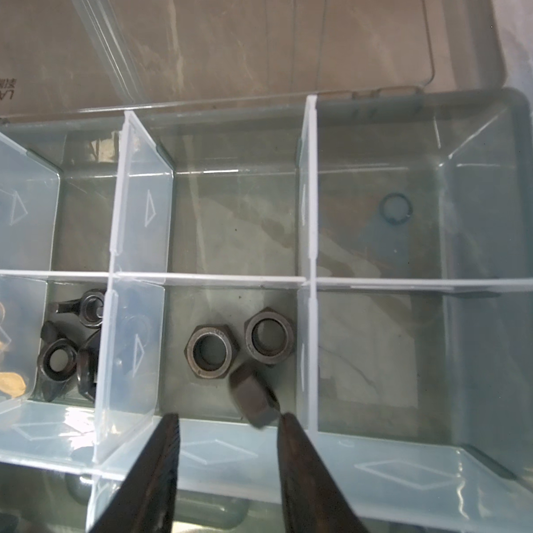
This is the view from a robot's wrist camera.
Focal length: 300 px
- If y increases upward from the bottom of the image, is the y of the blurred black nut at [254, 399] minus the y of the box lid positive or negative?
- Negative.
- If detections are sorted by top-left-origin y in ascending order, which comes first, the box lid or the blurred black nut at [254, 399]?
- The box lid.
